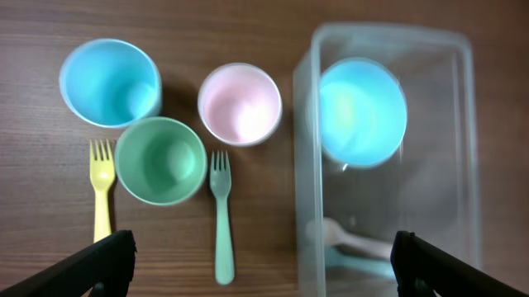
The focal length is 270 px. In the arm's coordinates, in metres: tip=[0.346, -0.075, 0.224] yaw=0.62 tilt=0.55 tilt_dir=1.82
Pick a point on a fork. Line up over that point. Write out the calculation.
Fork: at (219, 170)
Where the gripper would land: (221, 187)
Offset right in the image ≈ -0.003 m
Offset up in the image ≈ 0.020 m
Image right, in the arm's axes = (cos(yaw), sin(yaw)) = (cos(0.62), sin(0.62)) = (0.814, 0.581)
Image up, in the arm's axes = (-sin(yaw), cos(yaw)) = (-0.581, 0.814)
Move = offset right · image right + offset up · image up = -0.003 · (0.814, 0.581) + 0.020 · (-0.581, 0.814) = (-0.014, 0.015) m
Goal = tip + move = (0.346, -0.075) + (-0.014, 0.015) = (0.332, -0.060) m
Distance to move = √((-0.014)² + 0.015²) = 0.021 m
Already lined up (within 0.02 m)? 0.021 ≥ 0.02, so no
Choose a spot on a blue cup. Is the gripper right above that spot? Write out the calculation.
Blue cup: at (109, 77)
Where the gripper would land: (221, 187)
Offset right in the image ≈ -0.120 m
Offset up in the image ≈ 0.116 m
Image right, in the arm's axes = (cos(yaw), sin(yaw)) = (cos(0.62), sin(0.62)) = (0.814, 0.581)
Image up, in the arm's axes = (-sin(yaw), cos(yaw)) = (-0.581, 0.814)
Move = offset right · image right + offset up · image up = -0.120 · (0.814, 0.581) + 0.116 · (-0.581, 0.814) = (-0.165, 0.025) m
Goal = tip + move = (0.346, -0.075) + (-0.165, 0.025) = (0.181, -0.050) m
Distance to move = √((-0.165)² + 0.025²) = 0.167 m
Lined up (within 0.02 m)? 0.167 ≥ 0.02, so no
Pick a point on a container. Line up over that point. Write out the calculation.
Container: at (414, 195)
Where the gripper would land: (221, 187)
Offset right in the image ≈ 0.276 m
Offset up in the image ≈ -0.014 m
Image right, in the arm's axes = (cos(yaw), sin(yaw)) = (cos(0.62), sin(0.62)) = (0.814, 0.581)
Image up, in the arm's axes = (-sin(yaw), cos(yaw)) = (-0.581, 0.814)
Move = offset right · image right + offset up · image up = 0.276 · (0.814, 0.581) + (-0.014) · (-0.581, 0.814) = (0.233, 0.149) m
Goal = tip + move = (0.346, -0.075) + (0.233, 0.149) = (0.579, 0.074) m
Distance to move = √(0.233² + 0.149²) = 0.277 m
Already lined up (within 0.02 m)? 0.277 ≥ 0.02, so no
